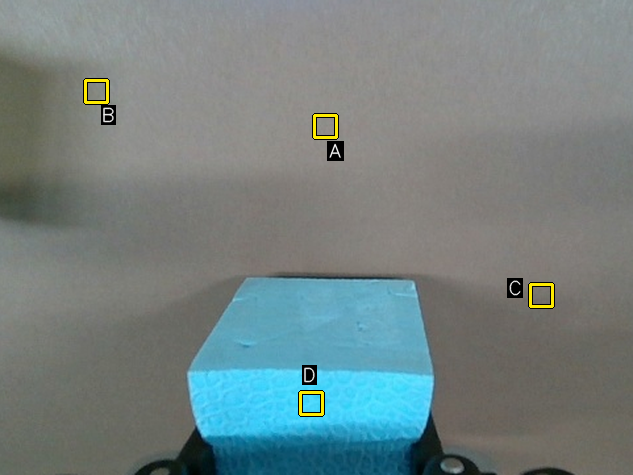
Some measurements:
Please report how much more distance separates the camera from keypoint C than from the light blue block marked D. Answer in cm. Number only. 6.0
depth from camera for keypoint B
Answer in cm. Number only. 17.9
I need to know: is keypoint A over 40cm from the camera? no
